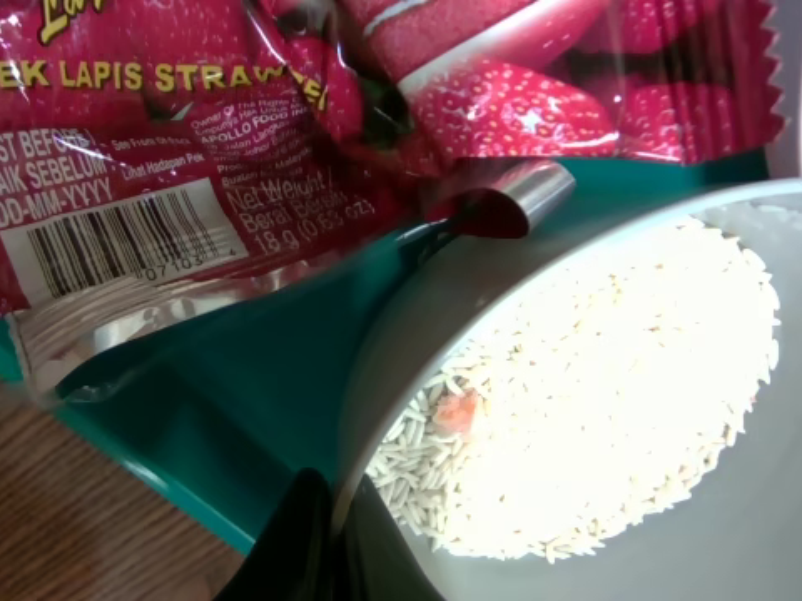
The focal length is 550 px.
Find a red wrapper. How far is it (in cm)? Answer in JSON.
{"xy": [533, 77], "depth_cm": 6.3}
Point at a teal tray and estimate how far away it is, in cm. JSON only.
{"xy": [221, 419], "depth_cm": 12.0}
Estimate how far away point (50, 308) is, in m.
0.078
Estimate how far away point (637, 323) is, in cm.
12.1
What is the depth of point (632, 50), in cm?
6.2
